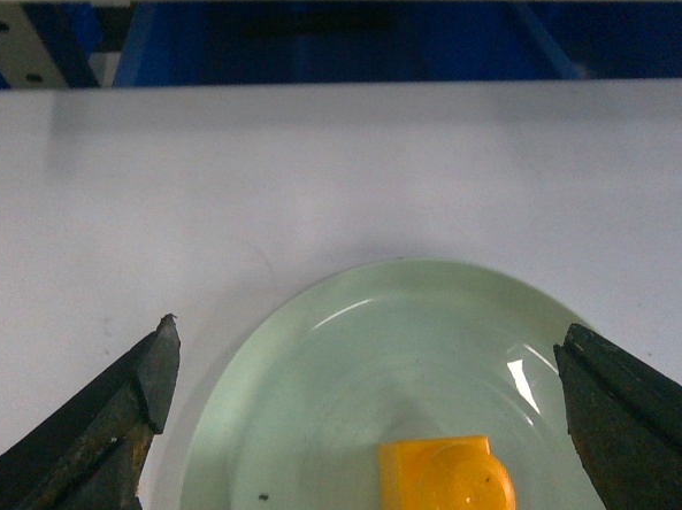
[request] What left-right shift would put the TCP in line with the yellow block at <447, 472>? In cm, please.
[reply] right by 2.4 cm
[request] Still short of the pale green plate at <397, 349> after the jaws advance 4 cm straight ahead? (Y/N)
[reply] Y
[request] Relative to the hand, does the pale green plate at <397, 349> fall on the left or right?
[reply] right
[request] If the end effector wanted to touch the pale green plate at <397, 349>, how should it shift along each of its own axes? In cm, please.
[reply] right by 2.2 cm, down by 6.4 cm and forward by 6.8 cm
